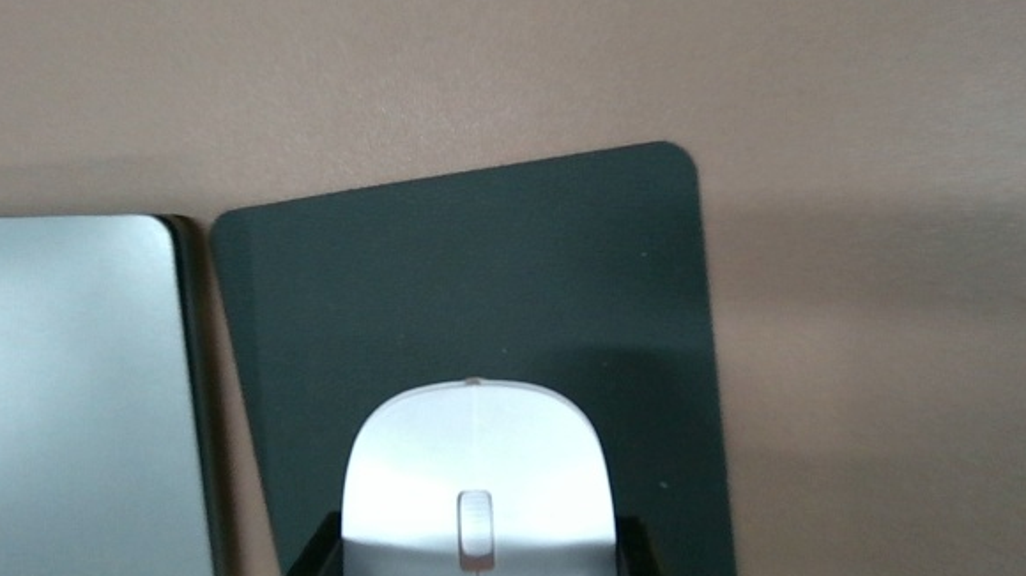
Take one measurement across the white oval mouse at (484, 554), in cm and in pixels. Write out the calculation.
True size ≈ 5.3 cm
Edge pixels: (346, 557), (615, 553)
Size in the image = sqrt((615 - 346)^2 + (557 - 553)^2) = 269 px
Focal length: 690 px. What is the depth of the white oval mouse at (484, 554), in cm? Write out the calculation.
Distance from the camera = focal length * true size / size in the image = 690 * 5.3 / 269 = 13.6 cm
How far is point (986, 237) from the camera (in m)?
0.192
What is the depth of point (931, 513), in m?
0.207
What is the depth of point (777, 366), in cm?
20.8
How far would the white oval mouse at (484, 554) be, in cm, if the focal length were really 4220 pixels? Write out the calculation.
Distance from the camera = focal length * true size / size in the image = 4220 * 5.3 / 269 = 83.1 cm
